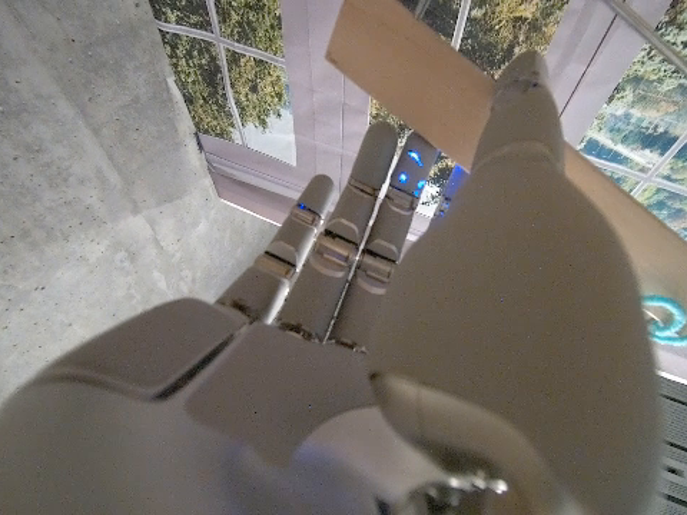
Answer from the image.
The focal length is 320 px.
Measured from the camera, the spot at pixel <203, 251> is 1033 millimeters away.
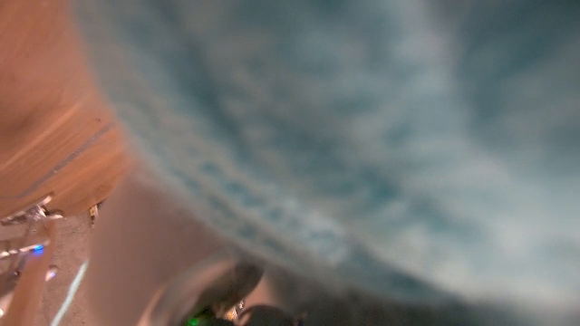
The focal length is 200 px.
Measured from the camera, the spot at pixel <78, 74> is 358 millimeters away.
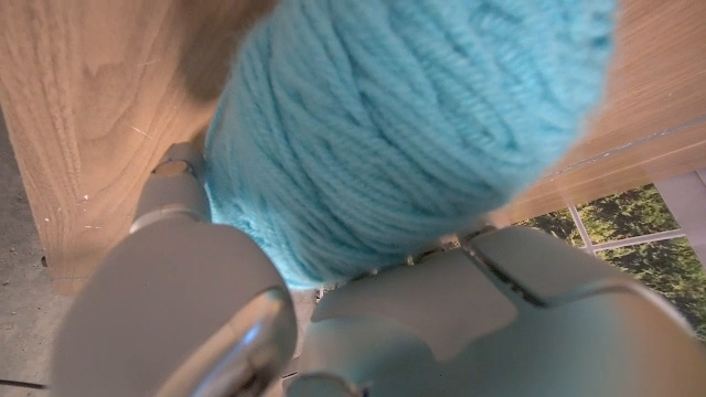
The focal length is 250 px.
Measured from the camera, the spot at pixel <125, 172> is 189 millimeters away.
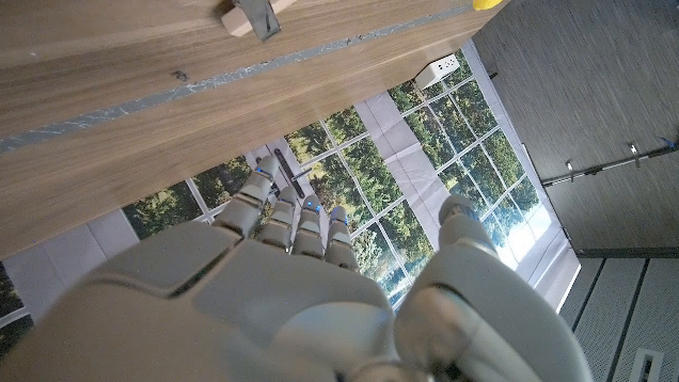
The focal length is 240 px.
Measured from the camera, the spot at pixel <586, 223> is 1632 millimeters away.
